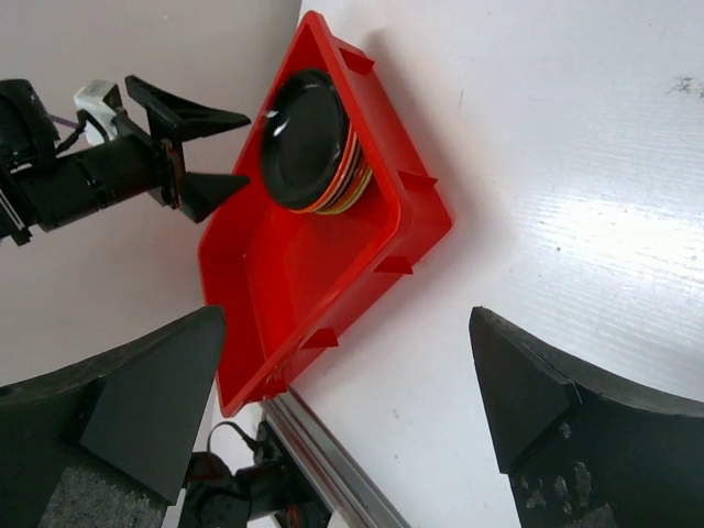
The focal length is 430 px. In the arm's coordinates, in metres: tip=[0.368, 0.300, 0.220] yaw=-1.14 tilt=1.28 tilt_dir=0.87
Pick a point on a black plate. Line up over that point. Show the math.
Black plate: pixel (306, 127)
Where the gripper would land: (617, 326)
Gap right in the picture: about -0.274 m
Gap up in the picture: about 0.223 m
Picture right, in the arm's axes = (cos(yaw), sin(yaw)) = (cos(-1.14), sin(-1.14)) = (0.418, -0.909)
Picture up, in the arm's axes = (-sin(yaw), cos(yaw)) = (0.909, 0.418)
Move = gap right * picture right + gap up * picture up = -0.274 * (0.418, -0.909) + 0.223 * (0.909, 0.418) = (0.088, 0.342) m
Target = tip + move = (0.368, 0.300) + (0.088, 0.342) = (0.456, 0.642) m
Distance to move = sqrt(0.088^2 + 0.342^2) = 0.353 m
Lined up before moving (within 0.02 m)? 0.353 >= 0.02, so no
